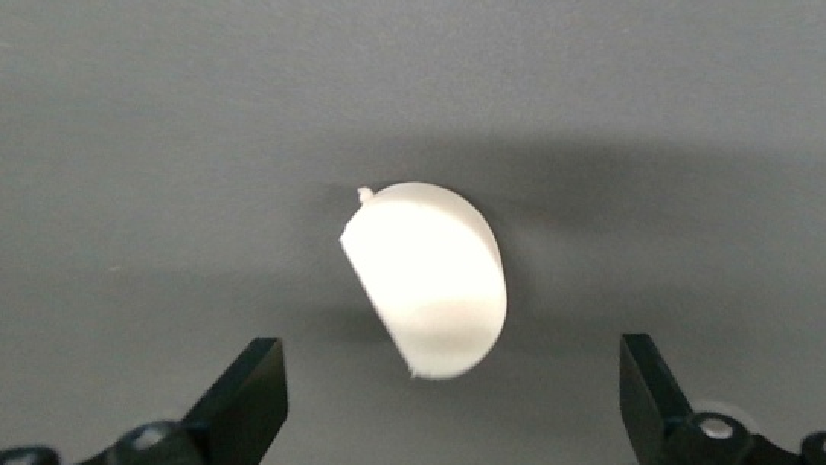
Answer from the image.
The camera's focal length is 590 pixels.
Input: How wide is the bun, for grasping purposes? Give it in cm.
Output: About 4.6cm
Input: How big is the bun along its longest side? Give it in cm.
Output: About 6.7cm
